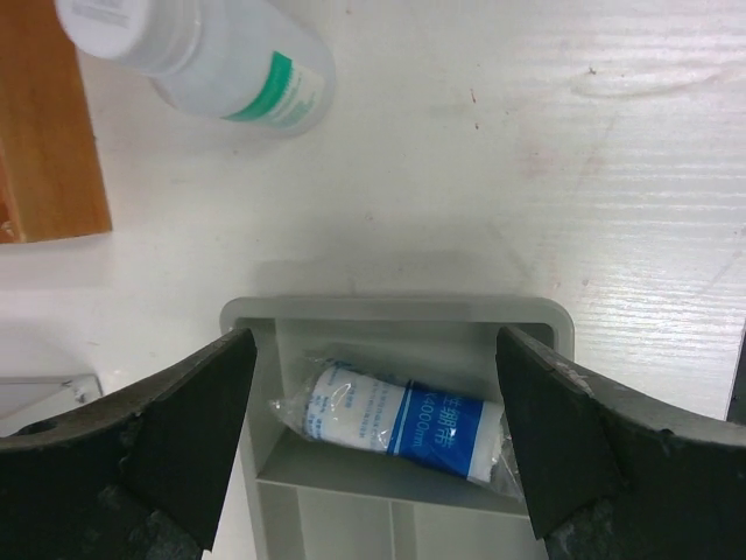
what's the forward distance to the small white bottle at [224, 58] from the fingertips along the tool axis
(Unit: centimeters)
Around 5.2 cm
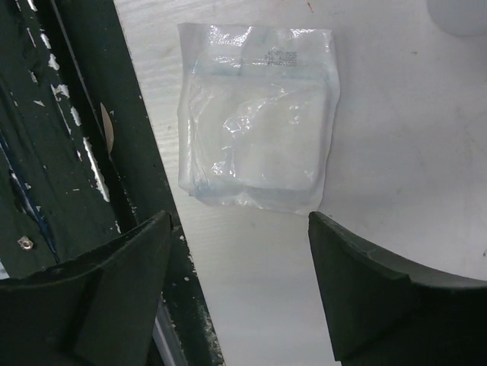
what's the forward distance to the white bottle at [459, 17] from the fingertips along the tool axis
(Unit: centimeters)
Around 8.3 cm
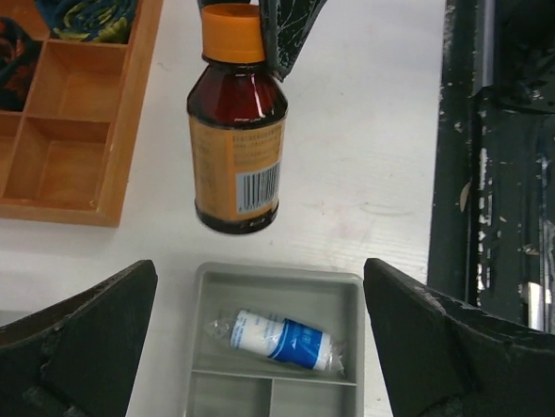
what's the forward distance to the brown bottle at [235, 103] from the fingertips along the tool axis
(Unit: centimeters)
Around 4.4 cm
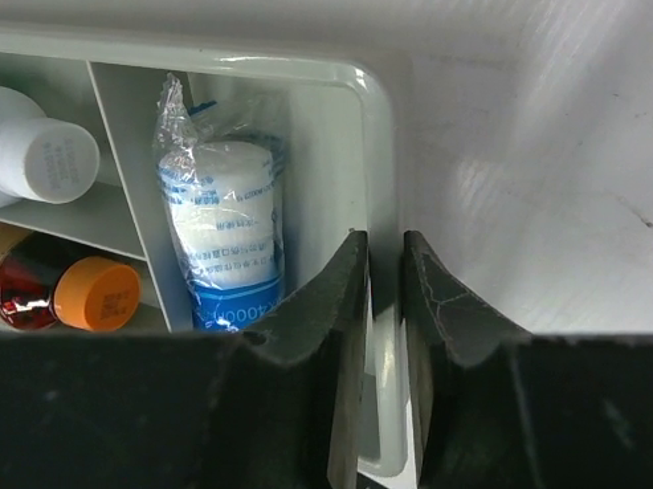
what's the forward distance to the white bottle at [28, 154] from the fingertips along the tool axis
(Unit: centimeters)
Around 3.4 cm
